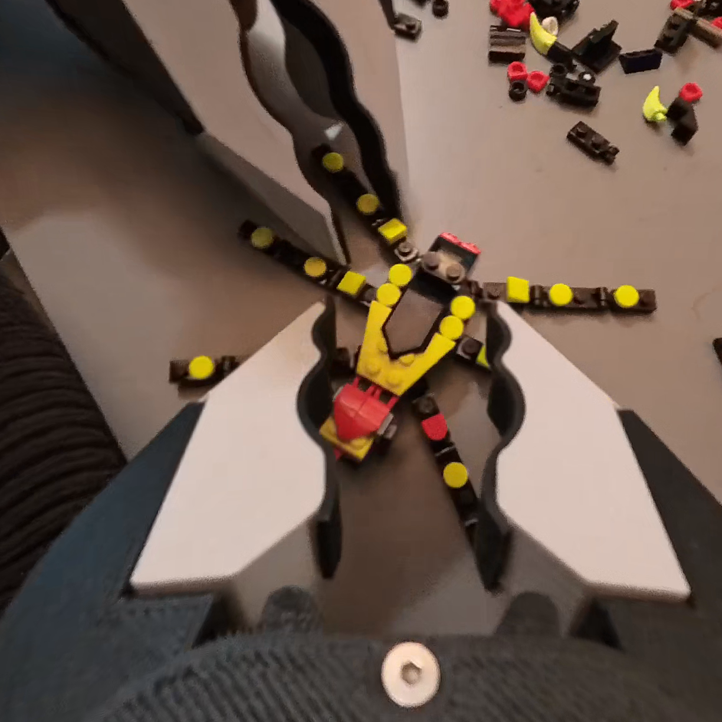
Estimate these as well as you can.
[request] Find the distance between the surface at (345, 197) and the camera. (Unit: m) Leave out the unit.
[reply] 0.193
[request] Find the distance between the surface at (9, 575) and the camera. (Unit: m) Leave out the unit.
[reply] 0.135
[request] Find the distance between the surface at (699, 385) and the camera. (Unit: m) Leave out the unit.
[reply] 0.159
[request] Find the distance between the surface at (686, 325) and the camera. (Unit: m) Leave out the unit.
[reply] 0.165
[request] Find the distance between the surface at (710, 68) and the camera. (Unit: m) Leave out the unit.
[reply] 0.189
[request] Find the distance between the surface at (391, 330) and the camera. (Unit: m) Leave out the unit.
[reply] 0.154
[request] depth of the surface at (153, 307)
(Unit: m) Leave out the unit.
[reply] 0.190
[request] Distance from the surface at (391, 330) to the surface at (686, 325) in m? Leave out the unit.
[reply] 0.112
